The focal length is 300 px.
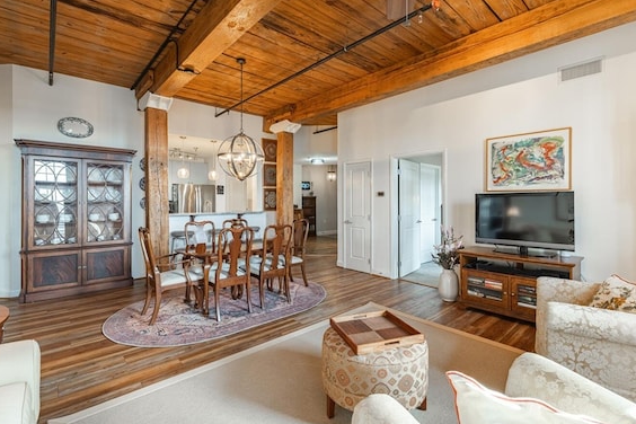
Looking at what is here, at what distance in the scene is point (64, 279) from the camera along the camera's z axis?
4.46 metres

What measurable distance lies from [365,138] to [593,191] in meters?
3.43

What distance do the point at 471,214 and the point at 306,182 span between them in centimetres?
819

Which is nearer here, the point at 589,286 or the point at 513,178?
the point at 589,286

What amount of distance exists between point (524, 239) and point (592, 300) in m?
1.37

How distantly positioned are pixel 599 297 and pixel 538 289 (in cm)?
40

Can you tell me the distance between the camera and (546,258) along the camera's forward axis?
3189 mm

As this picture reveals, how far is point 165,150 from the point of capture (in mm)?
5179

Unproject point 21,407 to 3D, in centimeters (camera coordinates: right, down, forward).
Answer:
(-122, 81, 133)

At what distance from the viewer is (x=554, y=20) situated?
9.24 feet

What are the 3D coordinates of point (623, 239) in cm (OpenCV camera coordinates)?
(315, 28, 299)

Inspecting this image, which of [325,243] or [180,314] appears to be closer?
[180,314]

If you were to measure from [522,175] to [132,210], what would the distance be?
5996 millimetres

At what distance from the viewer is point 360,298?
423 cm

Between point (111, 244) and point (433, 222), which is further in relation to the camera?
point (433, 222)

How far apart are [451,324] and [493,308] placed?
61 centimetres

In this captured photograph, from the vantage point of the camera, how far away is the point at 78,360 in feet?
8.85

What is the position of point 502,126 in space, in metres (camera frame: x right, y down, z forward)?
(2.40, -1.11, 3.79)

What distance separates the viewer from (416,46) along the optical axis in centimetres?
372

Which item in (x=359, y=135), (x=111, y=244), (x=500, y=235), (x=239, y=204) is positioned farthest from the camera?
(x=239, y=204)

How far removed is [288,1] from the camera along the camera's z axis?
2.88 metres

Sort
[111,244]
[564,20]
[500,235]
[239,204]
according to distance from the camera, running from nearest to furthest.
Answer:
[564,20], [500,235], [111,244], [239,204]

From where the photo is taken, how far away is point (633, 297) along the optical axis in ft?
6.25
